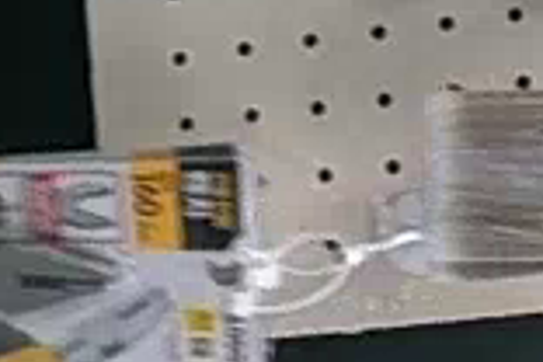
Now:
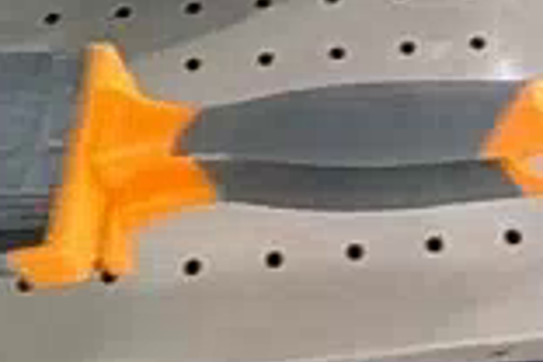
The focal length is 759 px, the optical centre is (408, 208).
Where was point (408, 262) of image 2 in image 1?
out of view
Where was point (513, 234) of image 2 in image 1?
out of view
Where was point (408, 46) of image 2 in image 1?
out of view
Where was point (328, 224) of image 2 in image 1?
out of view
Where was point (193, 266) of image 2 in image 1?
out of view
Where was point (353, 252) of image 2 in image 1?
out of view
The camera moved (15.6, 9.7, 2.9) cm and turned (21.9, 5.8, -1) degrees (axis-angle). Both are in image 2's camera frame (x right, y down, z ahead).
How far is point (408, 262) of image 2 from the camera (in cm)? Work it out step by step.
Same point in image 1: out of view, so can't triangulate
Estimated depth ~ 27.2 cm
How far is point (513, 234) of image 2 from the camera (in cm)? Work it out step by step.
Same point in image 1: out of view, so can't triangulate
Estimated depth ~ 28.0 cm
